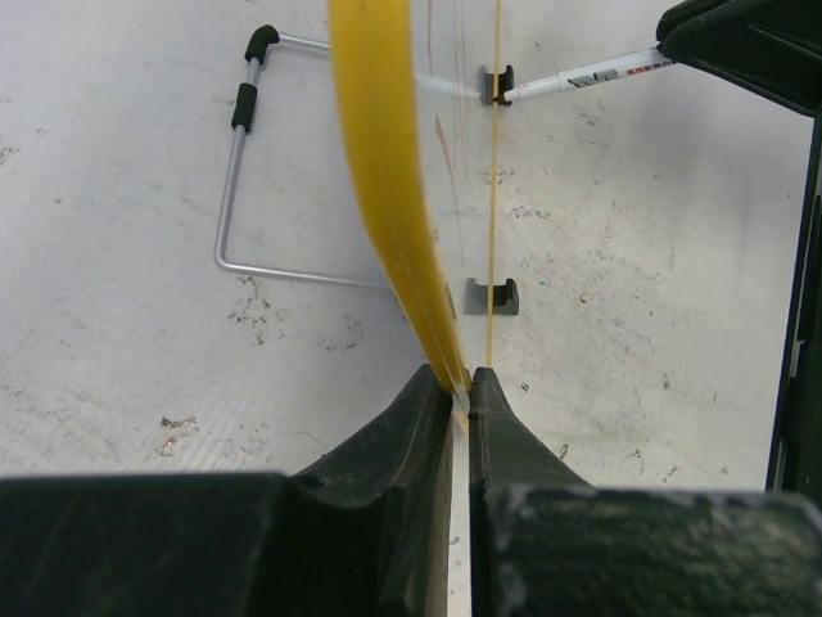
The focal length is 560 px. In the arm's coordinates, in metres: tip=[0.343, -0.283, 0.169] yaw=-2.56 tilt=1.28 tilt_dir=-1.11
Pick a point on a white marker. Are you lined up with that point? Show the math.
White marker: at (646, 61)
Spot straight below the gripper: (351, 449)
Gap right in the image ≈ 0.104 m
Gap up in the image ≈ 0.178 m
Image right, in the arm's axes = (cos(yaw), sin(yaw)) = (cos(-2.56), sin(-2.56)) = (-0.836, -0.549)
Image up, in the arm's axes = (-sin(yaw), cos(yaw)) = (0.549, -0.836)
Move = gap right × image right + gap up × image up = 0.104 × (-0.836, -0.549) + 0.178 × (0.549, -0.836) = (0.011, -0.206) m
Target = tip + move = (0.343, -0.283) + (0.011, -0.206) = (0.354, -0.489) m
Length of the move = √(0.011² + (-0.206)²) = 0.206 m
Lined up (within 0.02 m)? 0.206 ≥ 0.02, so no
